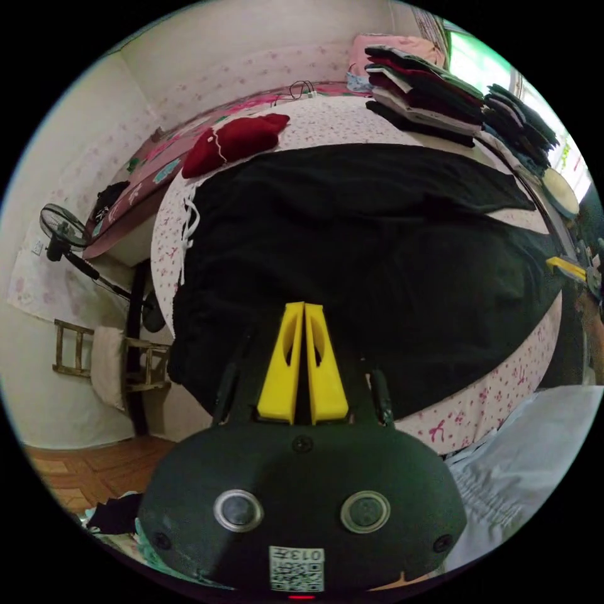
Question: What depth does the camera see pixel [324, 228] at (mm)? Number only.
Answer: 207

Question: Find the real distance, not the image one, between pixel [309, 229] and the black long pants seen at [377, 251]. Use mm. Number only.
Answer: 89

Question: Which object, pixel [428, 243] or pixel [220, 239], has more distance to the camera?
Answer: pixel [220, 239]

